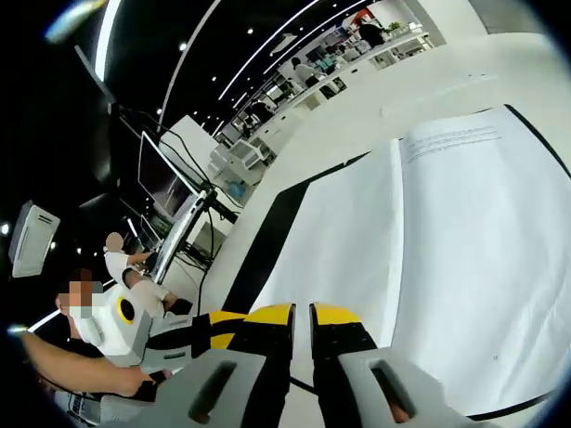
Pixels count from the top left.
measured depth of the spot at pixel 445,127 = 17 cm.
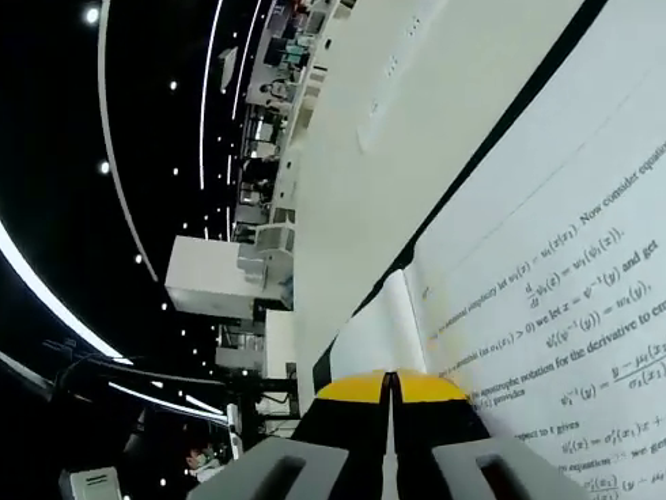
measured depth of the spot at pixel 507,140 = 7 cm.
